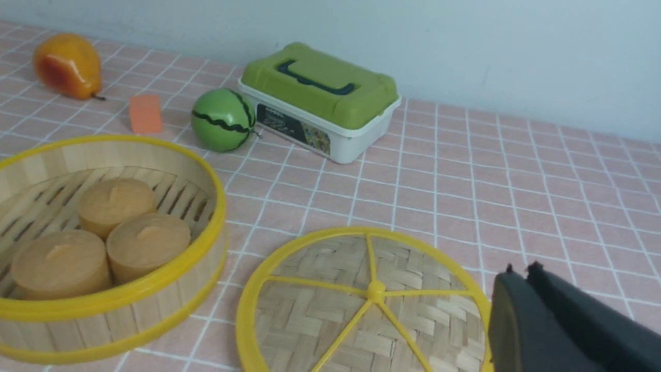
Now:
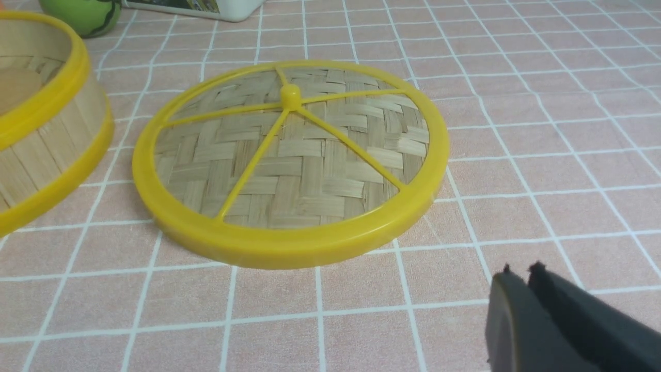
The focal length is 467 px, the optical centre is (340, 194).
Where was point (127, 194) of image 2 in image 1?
[225, 336]
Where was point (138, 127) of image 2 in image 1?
[244, 264]
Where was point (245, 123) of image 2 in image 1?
[333, 302]
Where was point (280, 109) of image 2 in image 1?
[364, 297]
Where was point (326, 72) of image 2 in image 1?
[408, 254]
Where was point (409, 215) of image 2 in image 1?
out of view
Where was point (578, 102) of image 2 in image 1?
hidden
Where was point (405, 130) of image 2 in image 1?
[465, 343]
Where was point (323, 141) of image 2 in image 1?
[394, 342]
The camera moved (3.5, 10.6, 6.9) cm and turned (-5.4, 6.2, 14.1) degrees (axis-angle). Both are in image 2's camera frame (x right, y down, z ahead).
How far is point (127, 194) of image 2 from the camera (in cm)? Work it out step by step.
Same point in image 1: (225, 336)
Lens distortion: small
With the camera's turn undone = (225, 336) rotated by (5.4, -6.2, -14.1) degrees = (207, 323)
Disparity in y = 323 - 194 = 129 px
Pixels from centre = 323 - 194 = 129 px
Depth = (focal length * move down - pixels from centre * move ahead) / disparity = (467 * 10.6 - 129 * 6.9) / 129 = (4950.2 - 890.1) / 129 = 4060.1 / 129 = 31.5 cm
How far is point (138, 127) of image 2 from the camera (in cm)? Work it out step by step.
Same point in image 1: (244, 264)
Lens distortion: small
With the camera's turn undone = (244, 264) rotated by (5.4, -6.2, -14.1) degrees = (207, 249)
Disparity in y = 249 - 127 = 122 px
Pixels from centre = 249 - 194 = 55 px
Depth = (focal length * move down - pixels from centre * move ahead) / disparity = (467 * 10.6 - 55 * 6.9) / 122 = (4950.2 - 379.5) / 122 = 4570.7 / 122 = 37.5 cm
